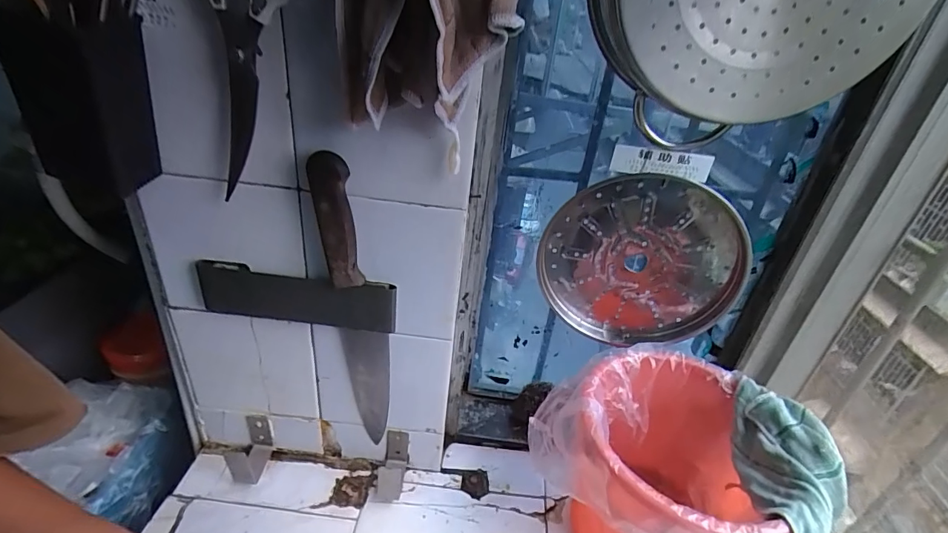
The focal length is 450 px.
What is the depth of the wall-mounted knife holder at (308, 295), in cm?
46.2
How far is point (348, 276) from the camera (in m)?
0.45
